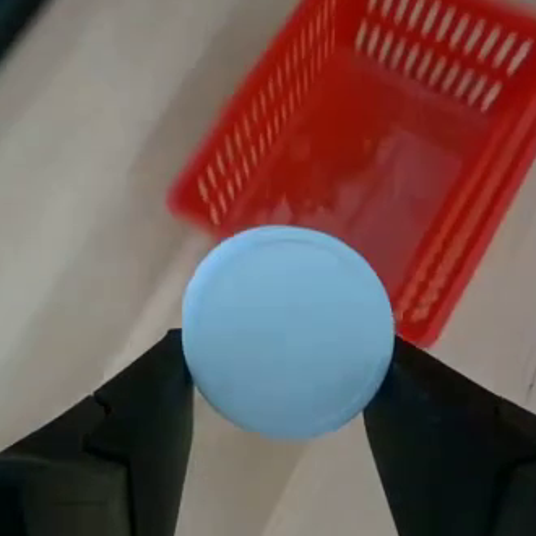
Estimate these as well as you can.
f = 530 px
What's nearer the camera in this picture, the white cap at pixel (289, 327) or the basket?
white cap

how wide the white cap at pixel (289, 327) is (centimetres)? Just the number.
3.4

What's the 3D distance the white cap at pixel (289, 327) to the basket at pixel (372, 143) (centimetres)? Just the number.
20.6

